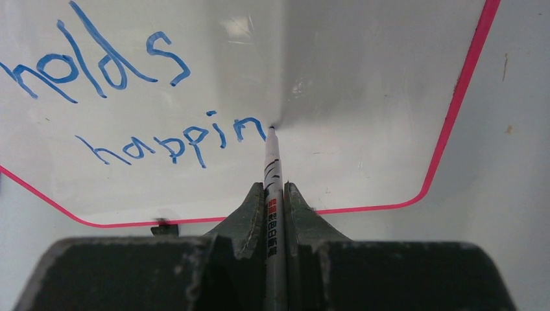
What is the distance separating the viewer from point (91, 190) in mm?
252

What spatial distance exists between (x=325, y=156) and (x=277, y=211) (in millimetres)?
115

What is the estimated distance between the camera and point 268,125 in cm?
18.7

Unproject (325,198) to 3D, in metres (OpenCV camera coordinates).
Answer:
(0.043, 0.037, 0.251)

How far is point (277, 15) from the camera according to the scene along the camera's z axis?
0.439 feet

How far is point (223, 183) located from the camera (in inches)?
9.38

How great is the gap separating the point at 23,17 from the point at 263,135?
141 mm

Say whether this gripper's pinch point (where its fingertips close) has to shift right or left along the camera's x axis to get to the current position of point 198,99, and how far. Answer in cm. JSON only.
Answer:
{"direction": "left", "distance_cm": 4.8}

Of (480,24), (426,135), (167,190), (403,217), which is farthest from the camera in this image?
(403,217)

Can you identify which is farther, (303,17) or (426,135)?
(426,135)

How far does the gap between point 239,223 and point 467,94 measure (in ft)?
0.905

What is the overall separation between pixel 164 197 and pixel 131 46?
148 mm

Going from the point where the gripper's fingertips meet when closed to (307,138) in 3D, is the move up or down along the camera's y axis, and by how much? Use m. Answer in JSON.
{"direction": "up", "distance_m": 0.030}

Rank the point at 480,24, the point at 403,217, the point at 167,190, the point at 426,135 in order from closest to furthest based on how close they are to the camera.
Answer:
the point at 480,24
the point at 426,135
the point at 167,190
the point at 403,217

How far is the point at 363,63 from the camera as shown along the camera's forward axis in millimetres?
151

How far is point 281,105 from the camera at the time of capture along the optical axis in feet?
0.572

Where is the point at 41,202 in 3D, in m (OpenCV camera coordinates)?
(-0.295, 0.057, 0.344)

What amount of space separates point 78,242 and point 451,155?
306mm

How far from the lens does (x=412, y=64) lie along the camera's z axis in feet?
0.492

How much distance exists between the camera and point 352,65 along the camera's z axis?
0.152 metres

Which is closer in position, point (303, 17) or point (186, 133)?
point (303, 17)

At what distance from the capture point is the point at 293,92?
167 mm

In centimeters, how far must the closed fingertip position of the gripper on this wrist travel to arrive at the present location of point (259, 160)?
6.8

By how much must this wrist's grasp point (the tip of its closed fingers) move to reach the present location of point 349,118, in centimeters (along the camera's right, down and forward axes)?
(4.7, -4.2, 3.1)

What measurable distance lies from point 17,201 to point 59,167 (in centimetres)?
19.7

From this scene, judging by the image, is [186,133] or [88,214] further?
[88,214]

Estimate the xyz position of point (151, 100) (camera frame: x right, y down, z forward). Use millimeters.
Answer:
(-79, -36, 174)
